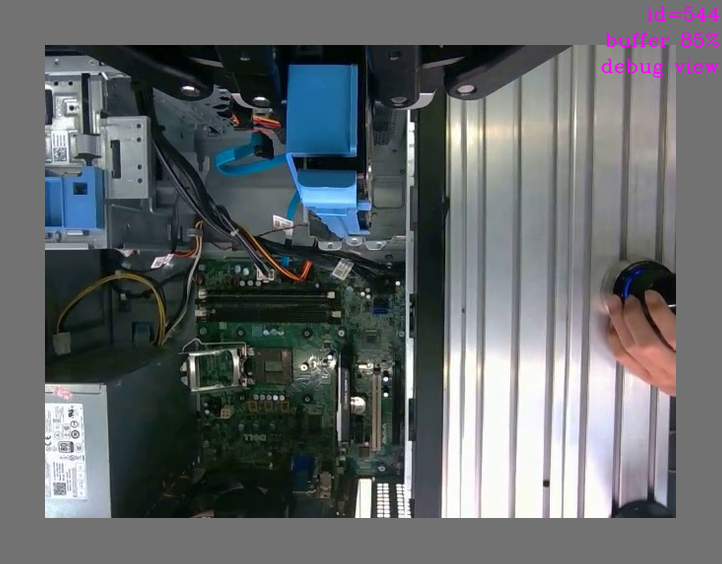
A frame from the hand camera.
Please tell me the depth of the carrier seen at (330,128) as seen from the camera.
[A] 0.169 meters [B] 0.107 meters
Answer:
B
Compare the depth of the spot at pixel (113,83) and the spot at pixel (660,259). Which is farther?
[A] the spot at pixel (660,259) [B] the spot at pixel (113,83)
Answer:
A
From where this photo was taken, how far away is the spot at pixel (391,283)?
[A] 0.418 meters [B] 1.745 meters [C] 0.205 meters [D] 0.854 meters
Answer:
A
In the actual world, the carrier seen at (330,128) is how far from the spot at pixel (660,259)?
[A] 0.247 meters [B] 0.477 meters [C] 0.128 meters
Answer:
B
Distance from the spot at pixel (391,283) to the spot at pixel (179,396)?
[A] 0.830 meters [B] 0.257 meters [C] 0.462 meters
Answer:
B
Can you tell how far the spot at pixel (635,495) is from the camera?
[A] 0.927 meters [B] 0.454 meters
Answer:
B
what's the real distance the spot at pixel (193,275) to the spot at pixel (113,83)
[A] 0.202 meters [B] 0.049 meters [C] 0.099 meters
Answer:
A
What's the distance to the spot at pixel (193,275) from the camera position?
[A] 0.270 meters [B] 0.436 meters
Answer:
B
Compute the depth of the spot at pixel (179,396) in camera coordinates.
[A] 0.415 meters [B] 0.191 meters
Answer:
A
